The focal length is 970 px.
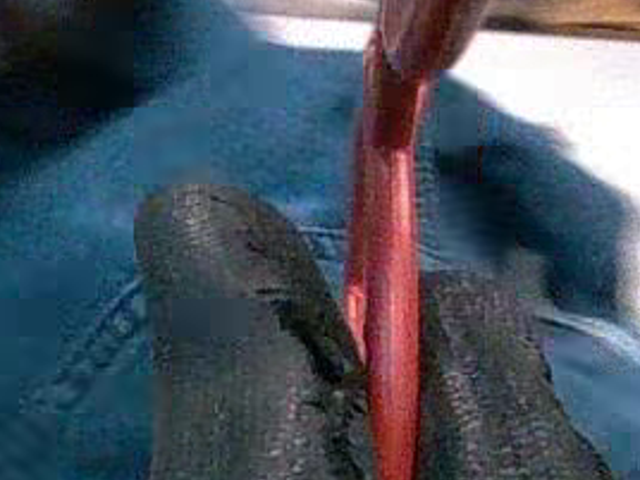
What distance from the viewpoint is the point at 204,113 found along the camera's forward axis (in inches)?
10.43

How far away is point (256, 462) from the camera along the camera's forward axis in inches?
2.42

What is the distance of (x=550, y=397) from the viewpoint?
0.076 meters

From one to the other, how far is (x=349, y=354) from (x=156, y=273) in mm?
20

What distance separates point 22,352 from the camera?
9.53 inches

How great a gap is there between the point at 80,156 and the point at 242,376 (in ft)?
0.659

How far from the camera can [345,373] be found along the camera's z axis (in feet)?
0.234

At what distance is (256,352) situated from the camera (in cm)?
7.1

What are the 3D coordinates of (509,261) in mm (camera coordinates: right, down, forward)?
(77, 9, 396)

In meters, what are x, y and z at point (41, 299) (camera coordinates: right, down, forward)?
(-0.070, 0.015, 0.240)

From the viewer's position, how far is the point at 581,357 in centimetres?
31.9

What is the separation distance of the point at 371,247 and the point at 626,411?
0.226 meters

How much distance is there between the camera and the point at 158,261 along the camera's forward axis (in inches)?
3.30

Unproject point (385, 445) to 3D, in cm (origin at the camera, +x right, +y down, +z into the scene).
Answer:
(0.5, 1.5, 7.0)

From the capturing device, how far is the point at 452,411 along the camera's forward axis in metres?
0.071
